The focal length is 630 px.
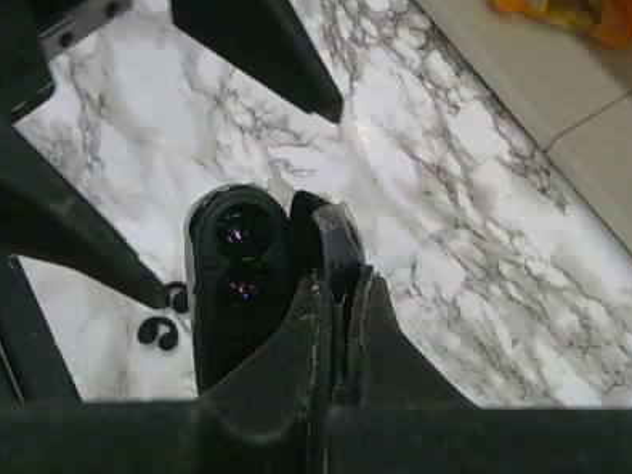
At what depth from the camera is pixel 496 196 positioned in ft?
1.631

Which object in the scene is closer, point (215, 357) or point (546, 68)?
point (215, 357)

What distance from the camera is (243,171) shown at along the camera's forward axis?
49.8cm

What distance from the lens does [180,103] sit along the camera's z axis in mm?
520

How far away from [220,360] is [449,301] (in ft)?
1.091

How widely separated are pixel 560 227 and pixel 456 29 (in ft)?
0.637

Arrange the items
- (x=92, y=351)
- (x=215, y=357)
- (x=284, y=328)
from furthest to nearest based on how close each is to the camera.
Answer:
(x=92, y=351) > (x=215, y=357) > (x=284, y=328)

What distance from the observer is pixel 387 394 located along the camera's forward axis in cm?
8.2

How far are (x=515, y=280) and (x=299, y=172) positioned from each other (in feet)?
0.614

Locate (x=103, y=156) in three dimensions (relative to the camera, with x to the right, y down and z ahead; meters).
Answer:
(-0.163, -0.062, 0.499)

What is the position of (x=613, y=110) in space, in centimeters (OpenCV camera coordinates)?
(25.0, -10.6, 50.4)

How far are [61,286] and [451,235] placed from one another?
11.24 inches

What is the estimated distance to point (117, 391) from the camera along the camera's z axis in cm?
43.3

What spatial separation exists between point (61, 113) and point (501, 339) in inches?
15.04

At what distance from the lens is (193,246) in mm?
150

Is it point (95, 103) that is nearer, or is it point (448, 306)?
point (448, 306)

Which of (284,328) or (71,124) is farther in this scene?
(71,124)

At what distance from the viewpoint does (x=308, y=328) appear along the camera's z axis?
0.361 feet

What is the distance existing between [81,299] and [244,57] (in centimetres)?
29.4

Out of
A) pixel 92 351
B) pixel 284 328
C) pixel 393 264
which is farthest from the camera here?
pixel 393 264

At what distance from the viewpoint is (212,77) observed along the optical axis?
0.531 meters

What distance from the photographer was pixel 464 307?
0.461m

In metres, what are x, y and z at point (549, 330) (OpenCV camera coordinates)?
(0.173, 0.069, 0.457)
